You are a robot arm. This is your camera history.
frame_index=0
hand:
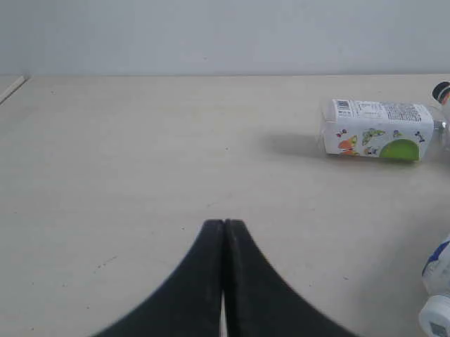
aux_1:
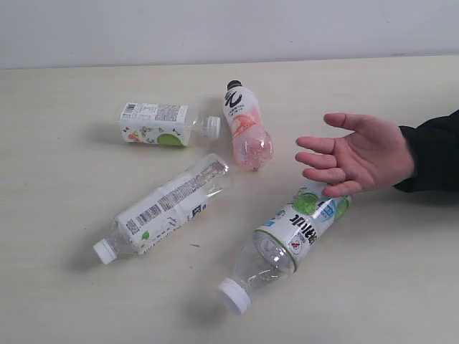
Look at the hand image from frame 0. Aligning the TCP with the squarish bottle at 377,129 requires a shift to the right.
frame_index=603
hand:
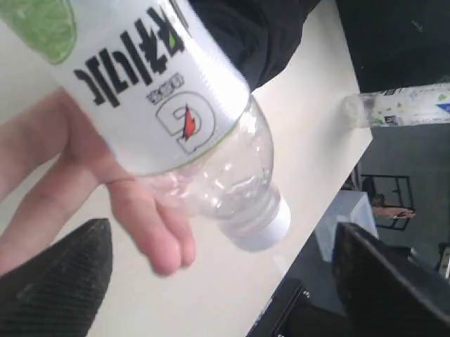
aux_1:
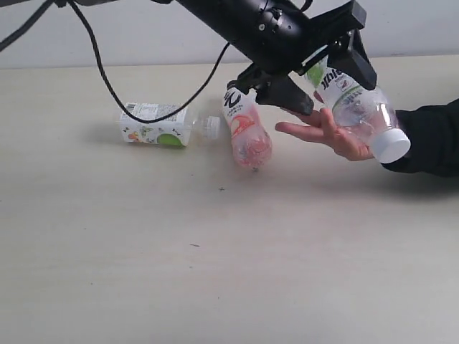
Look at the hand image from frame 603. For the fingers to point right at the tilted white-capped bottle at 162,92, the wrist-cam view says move up.
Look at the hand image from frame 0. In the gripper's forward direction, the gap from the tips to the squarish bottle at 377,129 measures 28.9 centimeters.
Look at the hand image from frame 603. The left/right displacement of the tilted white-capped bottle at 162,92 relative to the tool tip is 2.1 centimeters to the left.
